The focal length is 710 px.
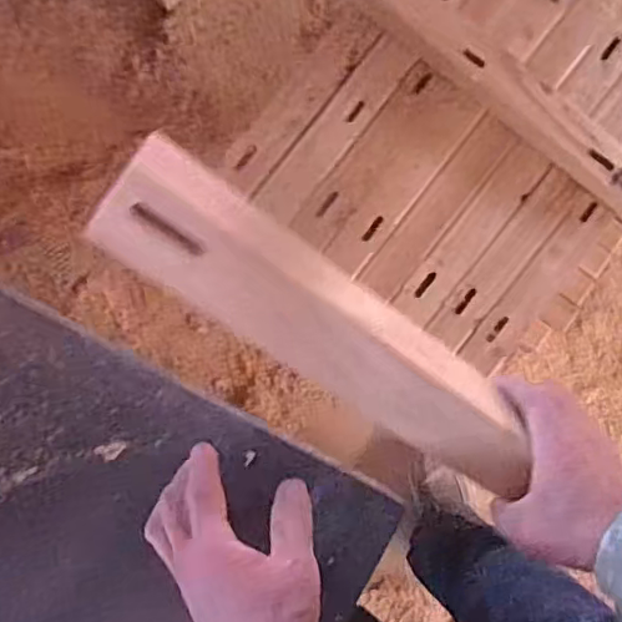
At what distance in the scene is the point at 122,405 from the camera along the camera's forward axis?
554 millimetres

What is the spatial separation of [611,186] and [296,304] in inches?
21.44

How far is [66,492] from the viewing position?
55.1cm

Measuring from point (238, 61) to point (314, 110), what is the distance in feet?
1.97

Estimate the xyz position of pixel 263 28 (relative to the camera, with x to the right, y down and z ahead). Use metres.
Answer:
(-0.072, -0.523, 1.438)

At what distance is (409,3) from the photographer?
2.773 feet

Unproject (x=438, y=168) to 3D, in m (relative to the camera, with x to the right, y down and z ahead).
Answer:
(0.163, -0.171, 0.881)

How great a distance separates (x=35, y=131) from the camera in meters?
1.44

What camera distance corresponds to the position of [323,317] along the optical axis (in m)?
0.42

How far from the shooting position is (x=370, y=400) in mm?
447

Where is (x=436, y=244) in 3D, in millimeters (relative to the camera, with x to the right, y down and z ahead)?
(160, -78, 871)

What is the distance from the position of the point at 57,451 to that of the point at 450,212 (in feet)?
1.74

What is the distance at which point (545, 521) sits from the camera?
0.44m

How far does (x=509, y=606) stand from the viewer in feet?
2.55

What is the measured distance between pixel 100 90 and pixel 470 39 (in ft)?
2.64

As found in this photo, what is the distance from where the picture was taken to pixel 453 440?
0.46 metres
